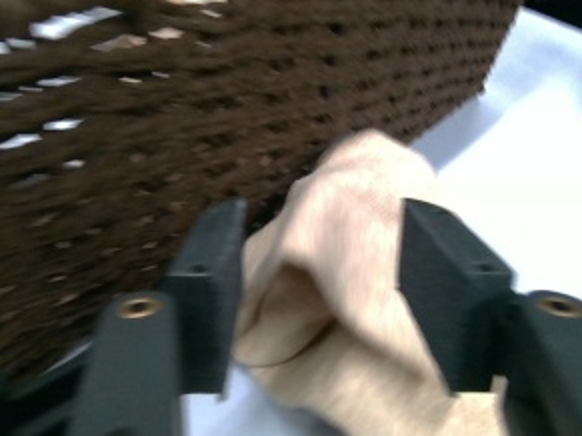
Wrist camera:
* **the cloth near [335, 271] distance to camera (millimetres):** 141
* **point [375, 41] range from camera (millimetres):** 170
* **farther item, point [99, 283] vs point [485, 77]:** point [485, 77]
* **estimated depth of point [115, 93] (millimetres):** 99
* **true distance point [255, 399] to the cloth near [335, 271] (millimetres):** 57
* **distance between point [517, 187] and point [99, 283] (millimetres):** 231
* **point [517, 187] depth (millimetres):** 256
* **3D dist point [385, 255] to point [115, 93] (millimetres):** 93
